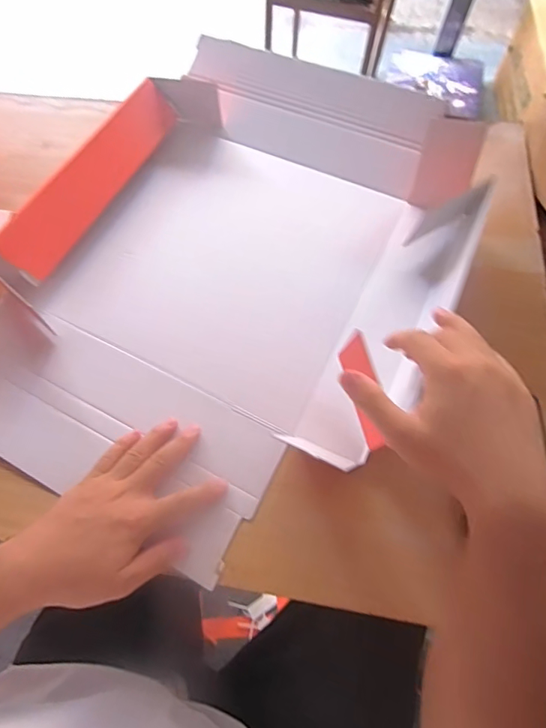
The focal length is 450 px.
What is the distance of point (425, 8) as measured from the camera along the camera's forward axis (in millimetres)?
2075

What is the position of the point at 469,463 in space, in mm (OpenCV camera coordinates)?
(124, 62, 307)

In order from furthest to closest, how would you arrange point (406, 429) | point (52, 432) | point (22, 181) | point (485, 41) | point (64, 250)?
1. point (485, 41)
2. point (22, 181)
3. point (64, 250)
4. point (52, 432)
5. point (406, 429)

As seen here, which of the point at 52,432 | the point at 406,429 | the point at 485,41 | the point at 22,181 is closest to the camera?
the point at 406,429

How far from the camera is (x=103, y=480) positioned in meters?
0.397

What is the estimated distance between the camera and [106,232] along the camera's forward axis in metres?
0.517

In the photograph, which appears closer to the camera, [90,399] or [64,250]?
[90,399]

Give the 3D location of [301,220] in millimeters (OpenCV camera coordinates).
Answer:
(33, -178, 557)

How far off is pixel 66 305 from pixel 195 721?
0.428 meters

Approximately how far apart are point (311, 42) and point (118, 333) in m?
1.996

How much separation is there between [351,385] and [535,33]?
5.709 ft

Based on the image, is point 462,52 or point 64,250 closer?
point 64,250

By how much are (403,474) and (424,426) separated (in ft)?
0.363

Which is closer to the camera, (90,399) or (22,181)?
(90,399)

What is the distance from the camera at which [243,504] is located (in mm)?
415

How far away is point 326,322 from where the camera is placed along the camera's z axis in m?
0.502

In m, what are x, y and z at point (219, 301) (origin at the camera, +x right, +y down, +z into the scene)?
(-0.064, -0.075, 0.522)

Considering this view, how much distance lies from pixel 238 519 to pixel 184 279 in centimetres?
27.4

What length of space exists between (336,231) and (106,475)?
0.375m

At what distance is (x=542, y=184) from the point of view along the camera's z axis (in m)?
0.537

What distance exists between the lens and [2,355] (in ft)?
1.510

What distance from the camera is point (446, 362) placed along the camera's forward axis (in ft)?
1.089

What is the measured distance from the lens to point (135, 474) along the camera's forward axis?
40.0 centimetres
